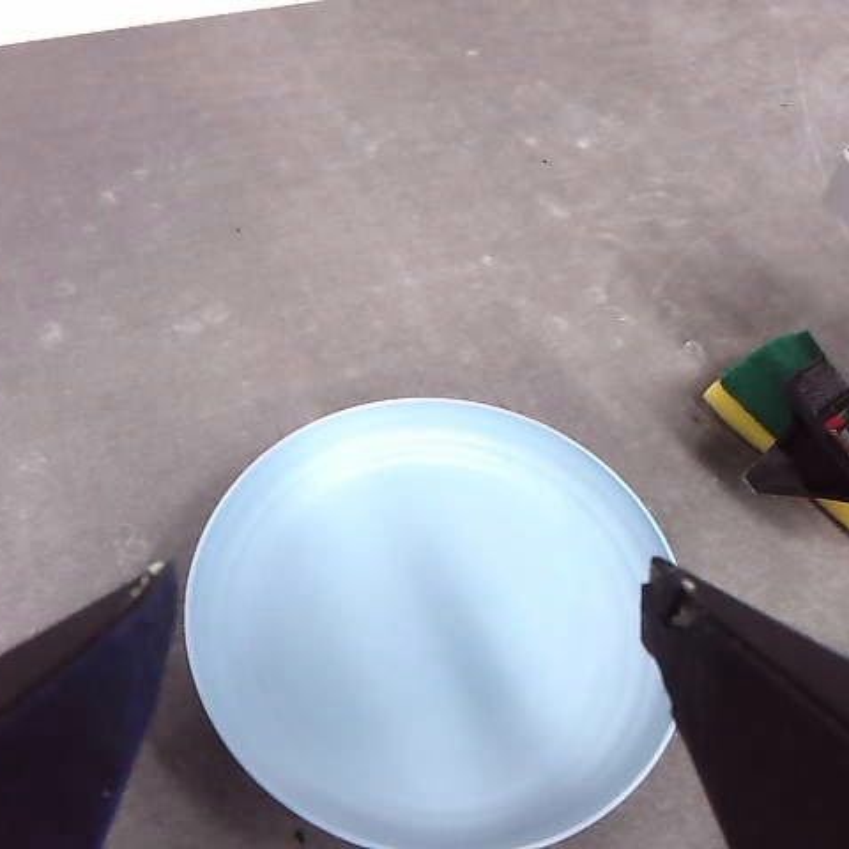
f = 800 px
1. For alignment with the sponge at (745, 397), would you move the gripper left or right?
Right.
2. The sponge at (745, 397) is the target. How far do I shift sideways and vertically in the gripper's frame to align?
16.4 cm to the right; 5.4 cm down.
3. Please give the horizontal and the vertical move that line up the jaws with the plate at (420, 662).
0.3 cm to the right; 13.0 cm down.
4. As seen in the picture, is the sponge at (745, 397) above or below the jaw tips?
Above.
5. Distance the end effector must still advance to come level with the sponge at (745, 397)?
26.2 cm.
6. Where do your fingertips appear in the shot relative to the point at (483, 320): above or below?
Below.
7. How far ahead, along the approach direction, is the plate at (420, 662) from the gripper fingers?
15.4 cm.
